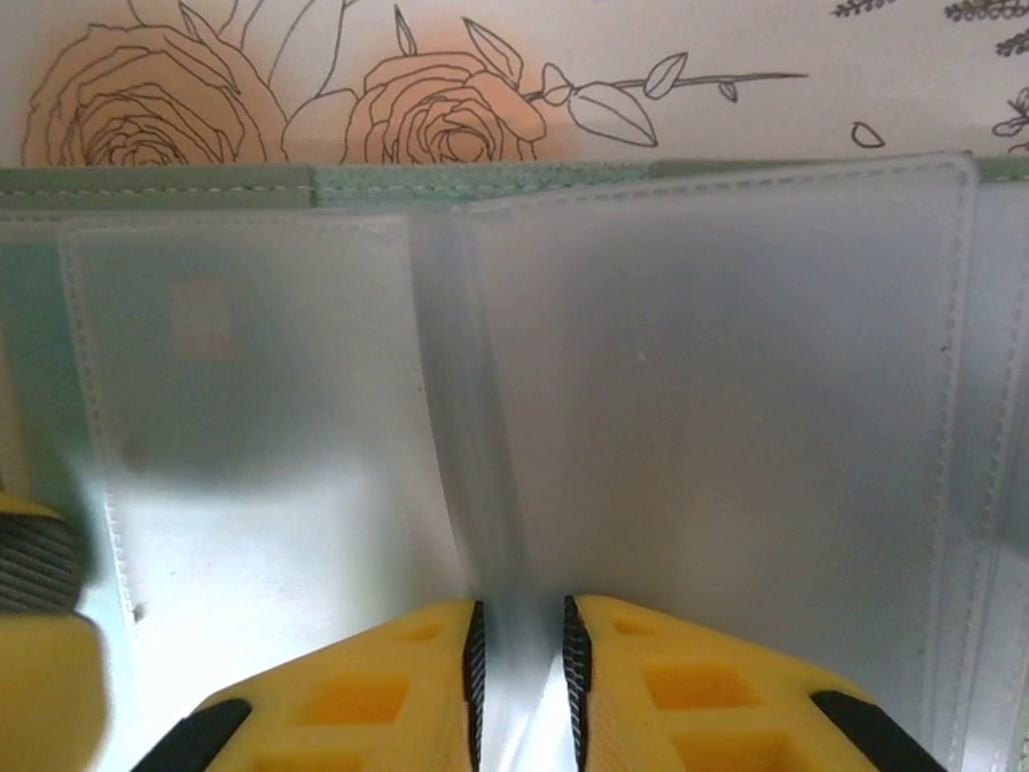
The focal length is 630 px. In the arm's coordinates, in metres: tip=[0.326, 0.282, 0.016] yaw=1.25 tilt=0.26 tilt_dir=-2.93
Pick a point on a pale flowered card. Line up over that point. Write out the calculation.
Pale flowered card: pixel (113, 81)
Where the gripper would land: (527, 624)
Offset right in the image: about -0.056 m
Offset up in the image: about 0.078 m
Image right, in the arm's axes = (cos(yaw), sin(yaw)) = (cos(1.25), sin(1.25)) = (0.315, 0.949)
Image up, in the arm's axes = (-sin(yaw), cos(yaw)) = (-0.949, 0.315)
Move = offset right * image right + offset up * image up = -0.056 * (0.315, 0.949) + 0.078 * (-0.949, 0.315) = (-0.092, -0.029) m
Target = tip + move = (0.326, 0.282) + (-0.092, -0.029) = (0.234, 0.253) m
Distance to move = sqrt((-0.092)^2 + (-0.029)^2) = 0.096 m
Lined up to begin with (within 0.02 m)? 0.096 >= 0.02, so no
